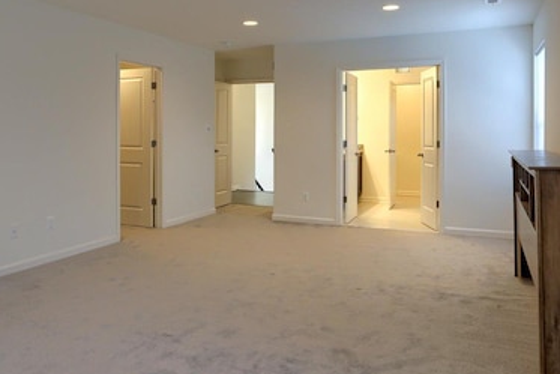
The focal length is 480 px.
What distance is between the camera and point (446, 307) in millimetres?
3408

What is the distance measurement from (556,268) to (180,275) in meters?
2.82

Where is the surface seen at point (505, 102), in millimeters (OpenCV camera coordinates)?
(2480, -942, 5291)

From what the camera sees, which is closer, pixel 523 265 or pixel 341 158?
pixel 523 265

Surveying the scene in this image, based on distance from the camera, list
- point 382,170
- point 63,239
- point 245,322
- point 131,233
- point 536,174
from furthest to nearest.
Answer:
point 382,170 > point 131,233 > point 63,239 > point 245,322 > point 536,174

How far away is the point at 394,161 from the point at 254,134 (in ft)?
9.91

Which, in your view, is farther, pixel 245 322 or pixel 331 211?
pixel 331 211

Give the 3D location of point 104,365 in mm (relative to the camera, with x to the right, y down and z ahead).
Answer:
(-913, 915, 2534)

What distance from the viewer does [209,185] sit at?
6.91 m

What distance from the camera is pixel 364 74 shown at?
26.1 feet

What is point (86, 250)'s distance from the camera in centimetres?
484

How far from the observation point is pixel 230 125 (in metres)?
8.10

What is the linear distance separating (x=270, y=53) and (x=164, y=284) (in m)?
4.60

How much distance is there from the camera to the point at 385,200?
8069mm

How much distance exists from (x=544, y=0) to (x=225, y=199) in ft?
17.9

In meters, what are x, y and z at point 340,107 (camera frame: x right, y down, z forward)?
(0.75, -1.02, 6.01)

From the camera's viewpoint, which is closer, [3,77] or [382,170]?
[3,77]

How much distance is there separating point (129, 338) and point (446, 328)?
191 cm

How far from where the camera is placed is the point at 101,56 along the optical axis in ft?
15.7

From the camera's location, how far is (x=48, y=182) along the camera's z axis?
4.37 metres

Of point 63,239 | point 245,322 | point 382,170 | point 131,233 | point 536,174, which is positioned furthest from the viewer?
point 382,170

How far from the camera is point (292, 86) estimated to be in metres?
6.22

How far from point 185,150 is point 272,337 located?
12.7 feet
